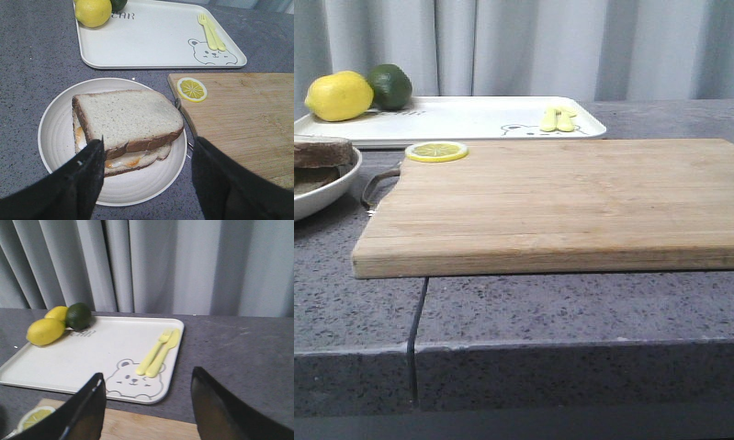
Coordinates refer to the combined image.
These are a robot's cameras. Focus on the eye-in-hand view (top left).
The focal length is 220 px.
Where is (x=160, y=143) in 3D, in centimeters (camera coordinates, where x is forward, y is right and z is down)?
(29.5, 1.7, 5.8)

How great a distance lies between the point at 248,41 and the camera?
2.056 feet

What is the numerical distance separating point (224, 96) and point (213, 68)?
0.097 meters

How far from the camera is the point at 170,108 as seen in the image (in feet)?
1.120

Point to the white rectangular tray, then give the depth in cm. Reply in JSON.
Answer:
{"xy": [151, 41], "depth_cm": 51.1}

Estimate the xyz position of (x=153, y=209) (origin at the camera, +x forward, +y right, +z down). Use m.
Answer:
(0.277, 0.007, 0.134)

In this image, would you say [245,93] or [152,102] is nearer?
[152,102]

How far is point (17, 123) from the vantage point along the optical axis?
30.8cm

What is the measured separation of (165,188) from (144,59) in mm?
271

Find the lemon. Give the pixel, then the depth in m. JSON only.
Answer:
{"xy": [93, 11], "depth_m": 0.449}

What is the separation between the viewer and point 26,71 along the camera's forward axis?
37.0 cm

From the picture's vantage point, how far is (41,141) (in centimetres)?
27.1

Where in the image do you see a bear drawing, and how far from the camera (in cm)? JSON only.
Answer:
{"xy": [212, 53], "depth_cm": 53.8}

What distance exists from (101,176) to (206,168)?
0.049 metres

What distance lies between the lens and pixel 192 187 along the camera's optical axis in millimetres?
306

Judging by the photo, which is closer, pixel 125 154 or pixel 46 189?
pixel 46 189

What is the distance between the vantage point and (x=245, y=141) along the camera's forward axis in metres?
0.364

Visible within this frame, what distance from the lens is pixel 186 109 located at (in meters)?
0.380

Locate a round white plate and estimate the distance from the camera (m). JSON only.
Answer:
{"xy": [55, 137], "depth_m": 0.298}

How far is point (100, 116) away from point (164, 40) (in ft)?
1.012
